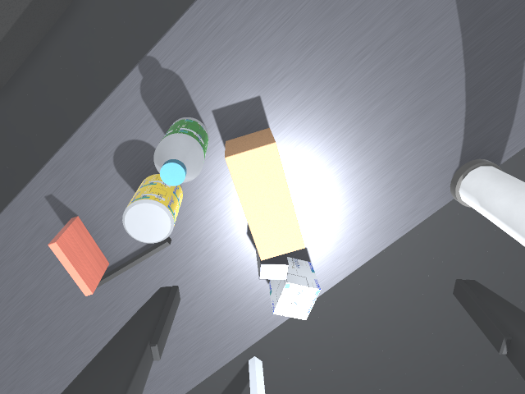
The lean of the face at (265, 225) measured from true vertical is 90°.
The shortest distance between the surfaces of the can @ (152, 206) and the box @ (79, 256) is 11.7 centimetres.
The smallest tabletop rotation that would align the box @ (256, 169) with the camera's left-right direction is 74°.
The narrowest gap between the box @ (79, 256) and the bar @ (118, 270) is 1.5 centimetres.
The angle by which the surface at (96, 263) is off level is 90°.
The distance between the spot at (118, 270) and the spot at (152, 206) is 22.4 centimetres.
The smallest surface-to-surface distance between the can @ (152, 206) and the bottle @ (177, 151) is 4.4 centimetres.
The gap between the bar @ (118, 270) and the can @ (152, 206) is 5.3 centimetres.
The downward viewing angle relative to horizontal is 65°.
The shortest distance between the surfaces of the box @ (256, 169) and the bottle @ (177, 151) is 2.8 centimetres.
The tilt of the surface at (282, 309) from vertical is 90°.
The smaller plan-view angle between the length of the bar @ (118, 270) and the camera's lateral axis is 31°.
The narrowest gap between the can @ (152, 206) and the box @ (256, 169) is 9.9 centimetres.
